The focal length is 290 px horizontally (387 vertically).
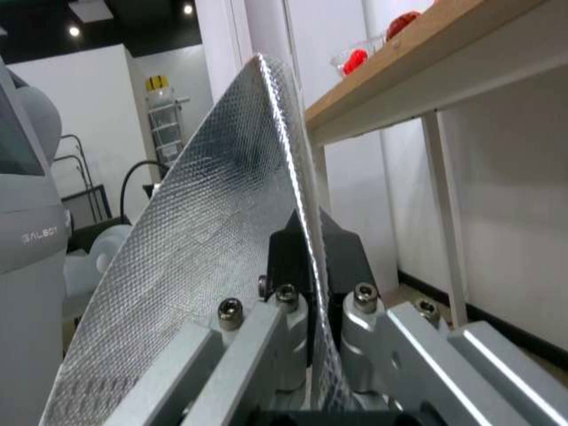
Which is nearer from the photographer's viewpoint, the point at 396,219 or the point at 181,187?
the point at 181,187

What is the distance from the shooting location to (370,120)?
581 mm

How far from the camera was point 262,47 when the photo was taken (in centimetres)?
148.3

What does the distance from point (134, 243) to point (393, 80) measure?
398mm

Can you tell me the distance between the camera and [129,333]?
155 mm

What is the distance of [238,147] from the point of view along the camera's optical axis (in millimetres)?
161

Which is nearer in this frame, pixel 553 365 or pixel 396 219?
pixel 553 365

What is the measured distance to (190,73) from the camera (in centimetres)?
573.2

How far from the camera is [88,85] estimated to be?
3245 mm

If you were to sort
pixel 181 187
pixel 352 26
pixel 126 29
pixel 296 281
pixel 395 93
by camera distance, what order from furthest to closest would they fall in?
1. pixel 126 29
2. pixel 352 26
3. pixel 395 93
4. pixel 181 187
5. pixel 296 281

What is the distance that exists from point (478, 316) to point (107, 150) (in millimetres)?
3700

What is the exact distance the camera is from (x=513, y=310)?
0.987 meters

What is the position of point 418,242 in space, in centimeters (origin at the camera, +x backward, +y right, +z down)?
(-140.9, 64.7, 10.5)

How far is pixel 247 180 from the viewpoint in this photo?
0.555 ft

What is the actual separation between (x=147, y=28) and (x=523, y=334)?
6.694m

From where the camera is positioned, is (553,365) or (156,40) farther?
(156,40)

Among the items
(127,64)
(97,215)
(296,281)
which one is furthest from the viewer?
(127,64)

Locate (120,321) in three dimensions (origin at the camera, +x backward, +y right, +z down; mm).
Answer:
(-155, -90, 44)

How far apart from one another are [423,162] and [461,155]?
0.667ft

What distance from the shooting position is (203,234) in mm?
170

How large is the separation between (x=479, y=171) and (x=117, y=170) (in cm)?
358.5

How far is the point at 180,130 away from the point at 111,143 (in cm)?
115.6

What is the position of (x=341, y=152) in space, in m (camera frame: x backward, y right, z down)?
(-1.456, 0.278, -0.235)
